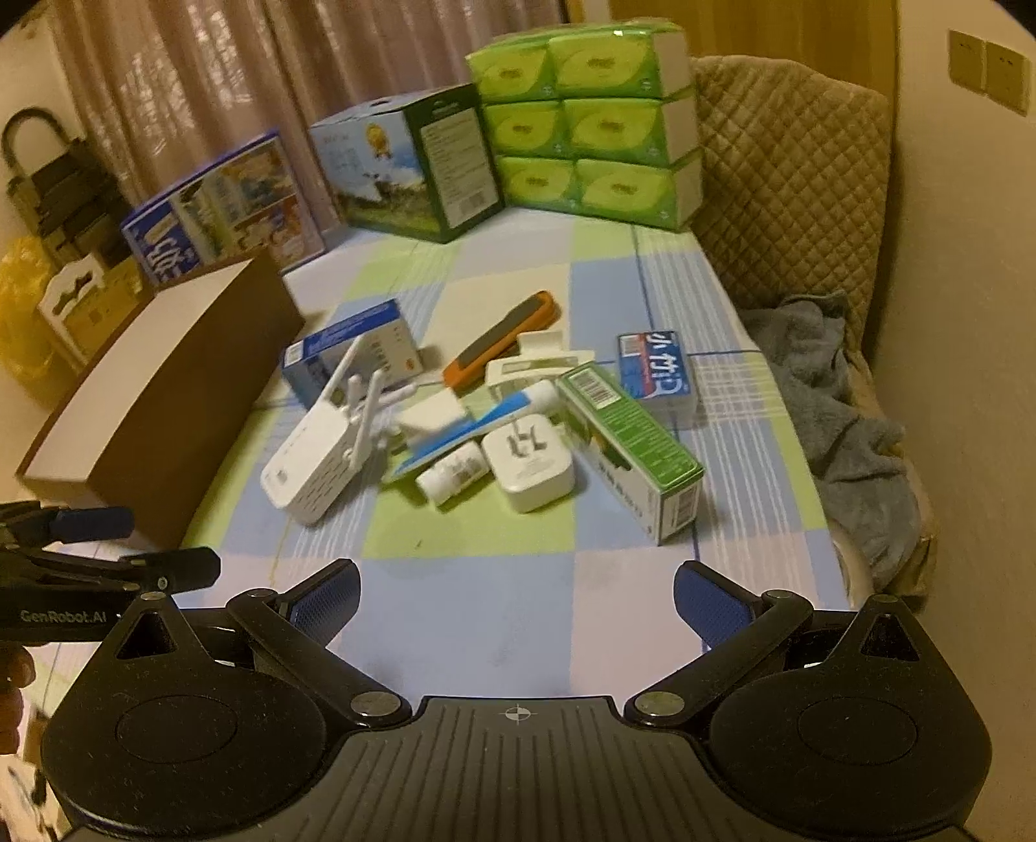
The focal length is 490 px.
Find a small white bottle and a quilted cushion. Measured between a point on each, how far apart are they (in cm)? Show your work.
Small white bottle: at (454, 471), depth ~ 32.3 cm
Quilted cushion: at (796, 144), depth ~ 53.1 cm
Difference in the image plane ~ 66.0 cm
Depth difference = 53.1 - 32.3 = 20.8 cm
Distance = sqrt(difference in the image plane**2 + depth difference**2) = sqrt(66.0**2 + 20.8**2) = 69.2 cm
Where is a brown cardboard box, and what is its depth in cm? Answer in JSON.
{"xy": [156, 410], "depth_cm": 33.6}
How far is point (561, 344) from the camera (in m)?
0.381
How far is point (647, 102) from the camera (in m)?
0.396
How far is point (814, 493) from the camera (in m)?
0.274
